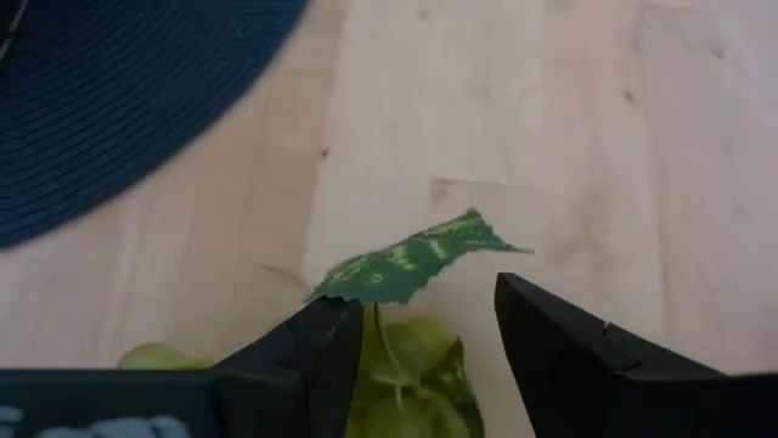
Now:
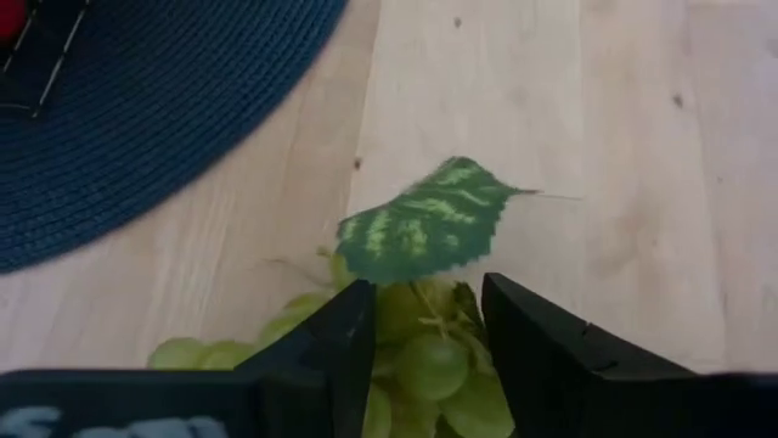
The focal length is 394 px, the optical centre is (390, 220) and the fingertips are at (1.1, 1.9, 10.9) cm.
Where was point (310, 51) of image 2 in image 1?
[277, 39]
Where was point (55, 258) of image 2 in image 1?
[6, 249]
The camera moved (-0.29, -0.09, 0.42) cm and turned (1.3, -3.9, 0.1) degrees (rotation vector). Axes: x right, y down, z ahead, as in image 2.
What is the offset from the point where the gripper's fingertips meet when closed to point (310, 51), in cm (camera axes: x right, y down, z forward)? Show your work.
Same point in image 1: (277, 39)
Lens distortion: small
With the camera's turn undone = (277, 39) rotated by (-1.3, 3.9, -0.1) degrees = (306, 53)
Shift in x = 306 - 310 = -4 px, too small to triangulate
Depth ≈ 17.9 cm
Right of the camera = (x - centre x) · depth / focal length = (310 - 390) · 17.9 / 394 = -3.6 cm
Down from the camera = (y - centre y) · depth / focal length = (51 - 220) · 17.9 / 394 = -7.7 cm
Offset = (right, down, depth) - fingertips = (-3.6, -7.7, 17.9) - (1.1, 1.9, 10.9) = (-4.7, -9.6, 7.0) cm
Would closing now pinch that exact spot? no
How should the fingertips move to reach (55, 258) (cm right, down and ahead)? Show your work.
Same point in image 1: (6, 249)
Lens distortion: small
With the camera's turn undone = (6, 249) rotated by (-1.3, 3.9, -0.1) degrees = (55, 257)
Shift in y = 257 - 258 = -1 px, too small to triangulate
Depth ≈ 15.8 cm
Right of the camera ≈ -13.7 cm
Down from the camera ≈ 1.5 cm
Offset = (right, down, depth) - fingertips = (-13.7, 1.5, 15.8) - (1.1, 1.9, 10.9) = (-14.8, -0.4, 4.9) cm
Would closing now pinch that exact spot? no
